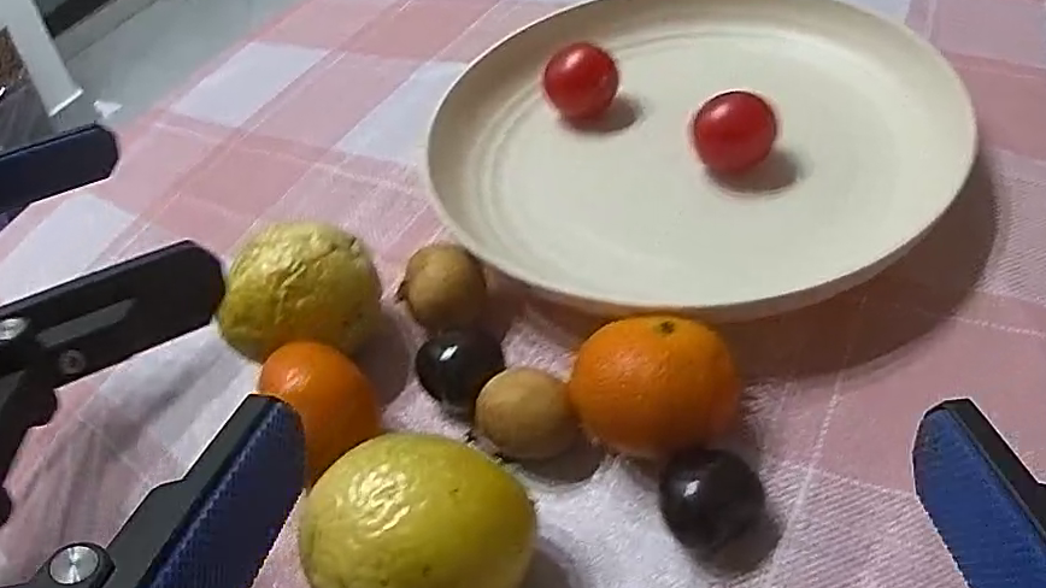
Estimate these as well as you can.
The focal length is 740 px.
Horizontal move in the image needed to bring the yellow fruit at (418, 530) to the cream plate at (606, 215): right.
The yellow fruit at (418, 530), compared to the orange at (652, 383), appears on the left side in the image.
Pushing the orange at (652, 383) to the cream plate at (606, 215) moves it, in depth from the camera, farther
The vertical direction in the picture that takes the yellow fruit at (418, 530) to the orange at (652, 383) is up.
The depth of the cream plate at (606, 215) relative to the yellow fruit at (418, 530), from the camera's perspective: farther.
The vertical direction in the picture that takes the yellow fruit at (418, 530) to the cream plate at (606, 215) is up.
